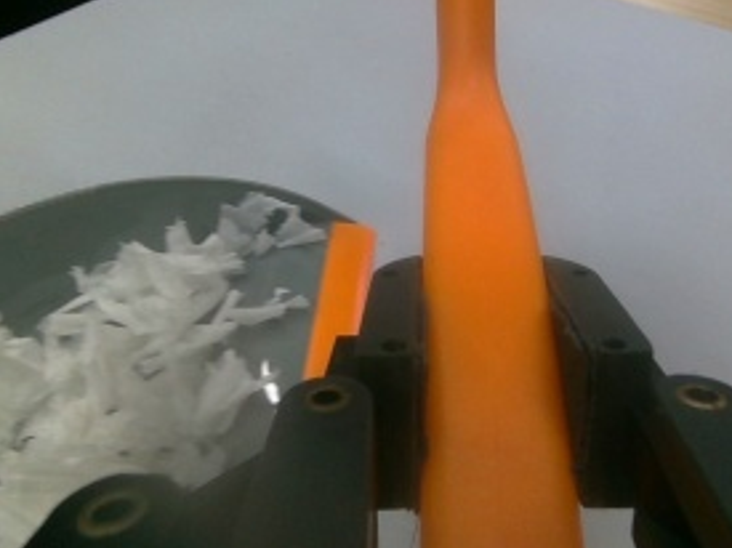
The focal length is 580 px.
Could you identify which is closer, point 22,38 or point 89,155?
point 89,155

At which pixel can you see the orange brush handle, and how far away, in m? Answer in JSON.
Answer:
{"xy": [475, 256], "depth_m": 0.112}

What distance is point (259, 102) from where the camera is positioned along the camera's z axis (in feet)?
0.990

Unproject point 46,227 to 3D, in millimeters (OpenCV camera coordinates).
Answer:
(-119, -18, 230)

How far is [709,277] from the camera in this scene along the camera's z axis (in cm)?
19.0

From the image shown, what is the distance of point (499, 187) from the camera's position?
0.440 feet

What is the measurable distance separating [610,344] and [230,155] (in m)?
0.229

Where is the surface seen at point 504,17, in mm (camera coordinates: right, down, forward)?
(80, -148, 325)

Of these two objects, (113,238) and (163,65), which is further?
(163,65)

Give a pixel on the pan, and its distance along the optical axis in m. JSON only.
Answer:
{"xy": [30, 251], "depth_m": 0.227}

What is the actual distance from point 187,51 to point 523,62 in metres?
0.192

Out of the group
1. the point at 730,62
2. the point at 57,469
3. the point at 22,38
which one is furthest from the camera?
the point at 22,38

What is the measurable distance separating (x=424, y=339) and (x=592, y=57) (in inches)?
10.12

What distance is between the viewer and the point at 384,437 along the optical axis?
0.081m

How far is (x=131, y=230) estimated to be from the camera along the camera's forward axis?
0.761 ft

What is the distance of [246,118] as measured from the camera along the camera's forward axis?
0.964 feet

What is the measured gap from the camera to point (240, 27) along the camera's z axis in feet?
1.173

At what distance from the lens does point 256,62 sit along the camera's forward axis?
327mm

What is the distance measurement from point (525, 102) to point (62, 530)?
25.9cm

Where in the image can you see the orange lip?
(339, 288)
